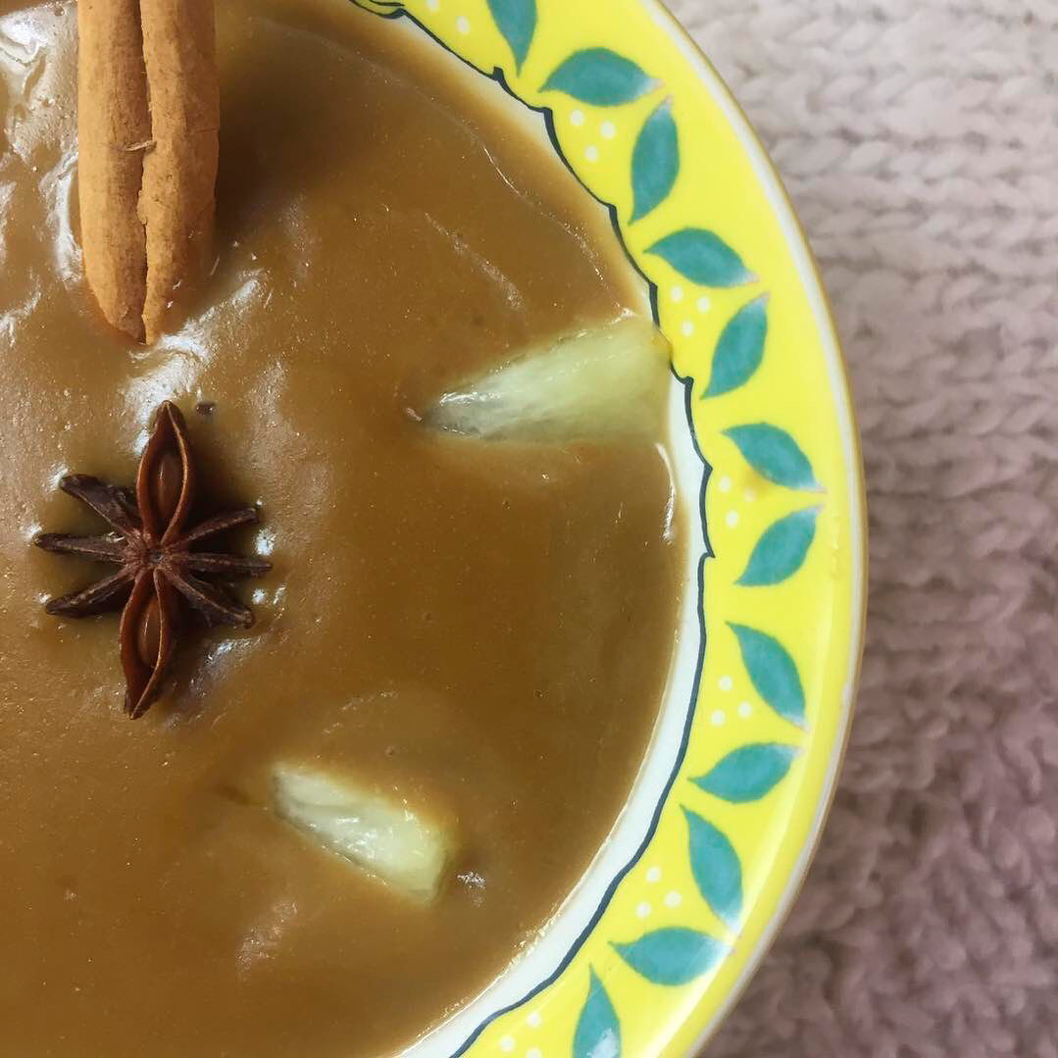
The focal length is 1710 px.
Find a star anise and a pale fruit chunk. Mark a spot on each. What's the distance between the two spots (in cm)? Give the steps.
Star anise: at (155, 560), depth ≈ 17.5 cm
Pale fruit chunk: at (567, 388), depth ≈ 17.4 cm
Offset across the image ≈ 4.6 cm
Depth offset = 17.5 - 17.4 = 0.1 cm
Total distance = √(offset across the image² + depth offset²) = √(4.6² + 0.1²) = 4.6 cm
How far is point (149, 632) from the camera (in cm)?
17.6
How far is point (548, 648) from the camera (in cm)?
17.6
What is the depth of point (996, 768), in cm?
19.3
